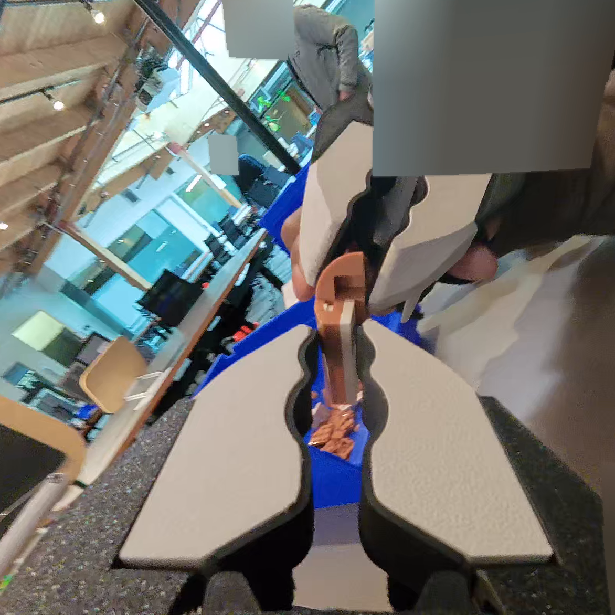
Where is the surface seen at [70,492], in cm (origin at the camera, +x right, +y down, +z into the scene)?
(-88.2, 70.6, 158.9)

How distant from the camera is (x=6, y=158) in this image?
5.349 m

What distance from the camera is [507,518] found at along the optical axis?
0.205 feet

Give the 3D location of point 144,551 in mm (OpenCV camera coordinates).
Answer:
(-24, 37, 62)

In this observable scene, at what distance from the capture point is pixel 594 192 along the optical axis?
258mm

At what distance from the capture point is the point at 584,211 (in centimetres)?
26.4

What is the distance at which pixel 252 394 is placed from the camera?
9.5 centimetres

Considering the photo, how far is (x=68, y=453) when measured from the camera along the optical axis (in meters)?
0.548

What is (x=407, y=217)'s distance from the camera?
0.159 metres

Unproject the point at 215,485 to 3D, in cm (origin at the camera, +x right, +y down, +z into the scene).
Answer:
(-1.6, 3.2, 7.3)

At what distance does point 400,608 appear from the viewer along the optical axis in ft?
0.758

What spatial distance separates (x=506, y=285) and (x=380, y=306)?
0.294 m

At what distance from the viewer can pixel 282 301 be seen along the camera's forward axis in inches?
169.14
